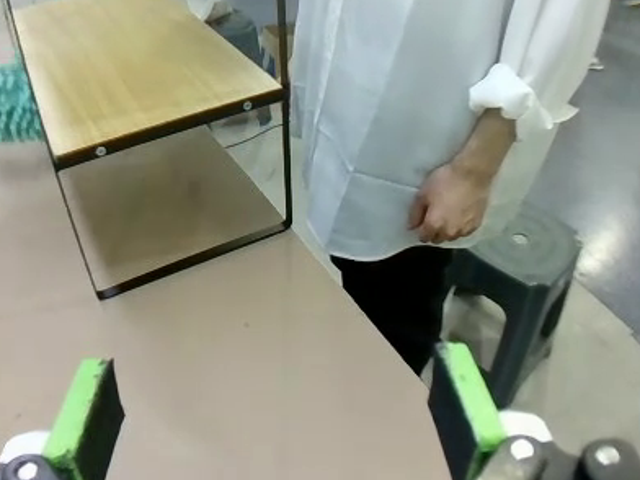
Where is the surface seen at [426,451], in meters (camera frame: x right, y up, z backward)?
(0.082, -0.158, -0.421)

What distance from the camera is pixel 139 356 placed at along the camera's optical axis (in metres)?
0.48

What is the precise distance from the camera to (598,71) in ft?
9.08

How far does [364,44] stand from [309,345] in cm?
32.8

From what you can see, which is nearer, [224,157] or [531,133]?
[531,133]

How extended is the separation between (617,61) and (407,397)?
309.5cm

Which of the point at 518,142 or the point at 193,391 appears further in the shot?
the point at 518,142

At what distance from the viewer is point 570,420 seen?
4.417ft

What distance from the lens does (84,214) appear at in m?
0.61

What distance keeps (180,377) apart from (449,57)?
15.69 inches

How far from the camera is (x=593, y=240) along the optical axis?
1836 mm

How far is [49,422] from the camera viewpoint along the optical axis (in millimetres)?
424

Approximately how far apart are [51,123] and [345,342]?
0.31 m

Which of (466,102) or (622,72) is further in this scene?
(622,72)

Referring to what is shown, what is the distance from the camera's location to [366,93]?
63.8 centimetres

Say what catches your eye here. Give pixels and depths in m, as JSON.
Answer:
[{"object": "dark stool", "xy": [510, 265], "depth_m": 1.167}, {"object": "white coat", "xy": [462, 0], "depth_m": 0.527}]

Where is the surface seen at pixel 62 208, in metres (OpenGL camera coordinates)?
(-0.289, 0.033, -0.620)

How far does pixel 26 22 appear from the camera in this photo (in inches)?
24.89
